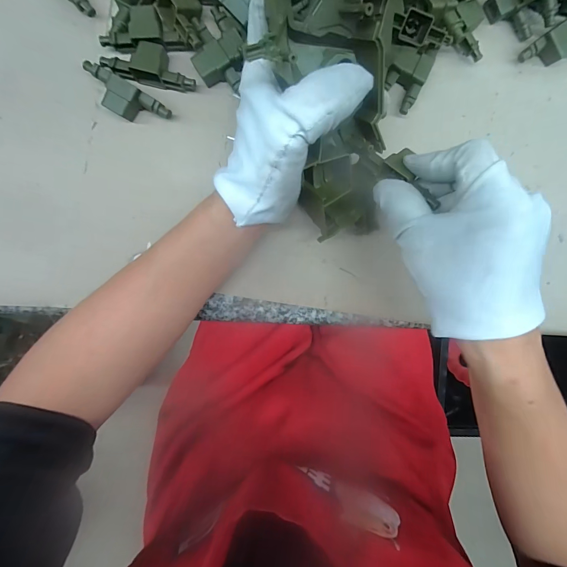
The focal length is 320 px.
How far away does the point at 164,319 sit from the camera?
0.234 metres

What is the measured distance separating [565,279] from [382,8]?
276 millimetres

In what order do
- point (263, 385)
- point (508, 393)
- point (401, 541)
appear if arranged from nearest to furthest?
1. point (508, 393)
2. point (401, 541)
3. point (263, 385)

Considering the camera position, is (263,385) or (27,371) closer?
(27,371)

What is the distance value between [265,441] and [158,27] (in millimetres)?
373

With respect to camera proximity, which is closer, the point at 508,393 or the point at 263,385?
the point at 508,393

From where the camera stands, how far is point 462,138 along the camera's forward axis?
0.864ft

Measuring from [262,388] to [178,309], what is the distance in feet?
0.595

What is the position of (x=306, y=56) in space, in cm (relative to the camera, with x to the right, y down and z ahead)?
(1.3, -12.6, 16.8)

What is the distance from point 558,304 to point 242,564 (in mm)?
313

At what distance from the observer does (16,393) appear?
0.223 m

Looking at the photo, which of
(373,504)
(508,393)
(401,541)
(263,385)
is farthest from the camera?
(263,385)

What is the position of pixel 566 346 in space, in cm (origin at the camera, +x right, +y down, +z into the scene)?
(72.7, 15.7, 78.7)

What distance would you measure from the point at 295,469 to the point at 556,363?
36.08 inches

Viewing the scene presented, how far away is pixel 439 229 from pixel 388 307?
12.0cm

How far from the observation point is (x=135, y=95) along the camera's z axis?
0.788ft

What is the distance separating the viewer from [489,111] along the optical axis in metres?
0.259

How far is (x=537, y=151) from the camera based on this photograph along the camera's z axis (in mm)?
262

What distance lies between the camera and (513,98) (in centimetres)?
25.6

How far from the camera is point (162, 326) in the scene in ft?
0.775

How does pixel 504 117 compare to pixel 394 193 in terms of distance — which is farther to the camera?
pixel 504 117

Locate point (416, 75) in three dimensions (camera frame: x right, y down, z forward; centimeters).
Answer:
(10.8, -16.9, 23.8)

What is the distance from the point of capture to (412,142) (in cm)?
27.2
